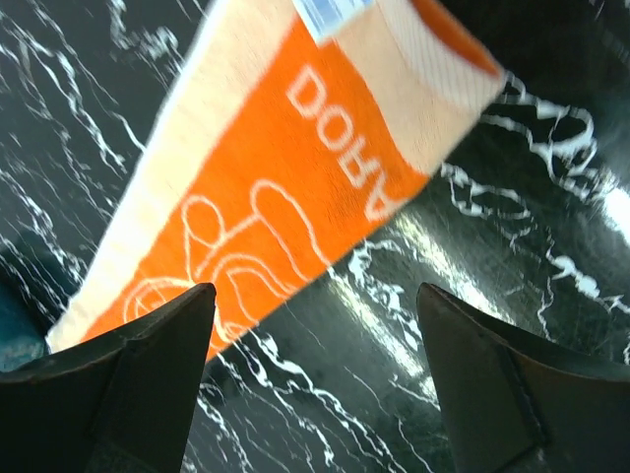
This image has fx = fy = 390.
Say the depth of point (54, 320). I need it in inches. The depth is 23.5 inches.
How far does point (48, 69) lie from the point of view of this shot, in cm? It's about 36.5 centimeters away.
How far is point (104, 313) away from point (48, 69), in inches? It comes to 10.6 inches.
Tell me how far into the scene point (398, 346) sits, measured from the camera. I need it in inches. Close to 11.2 inches.
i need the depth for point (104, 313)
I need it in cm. It's 46.0 centimeters away.
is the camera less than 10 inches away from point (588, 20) Yes.
